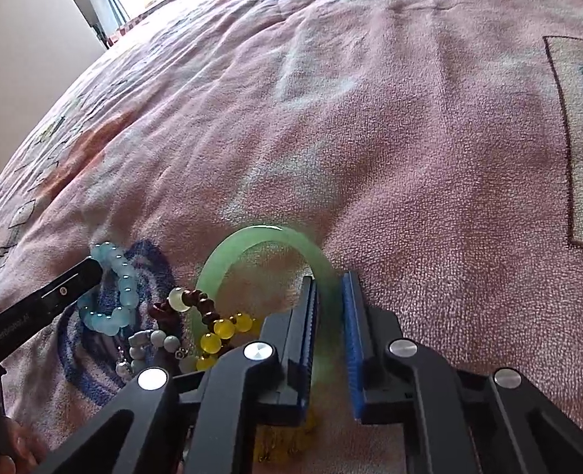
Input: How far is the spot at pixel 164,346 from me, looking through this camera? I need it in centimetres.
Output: That's 14.6 centimetres.
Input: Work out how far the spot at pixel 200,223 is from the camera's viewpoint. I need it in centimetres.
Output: I'd say 18.0 centimetres.
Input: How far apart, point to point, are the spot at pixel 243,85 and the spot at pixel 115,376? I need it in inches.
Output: Roughly 9.4 inches.
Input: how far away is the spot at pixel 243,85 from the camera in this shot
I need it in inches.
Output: The depth is 10.6 inches.
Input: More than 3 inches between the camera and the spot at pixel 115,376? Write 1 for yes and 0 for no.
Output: 1
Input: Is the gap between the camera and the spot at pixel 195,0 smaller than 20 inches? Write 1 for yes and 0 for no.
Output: 0
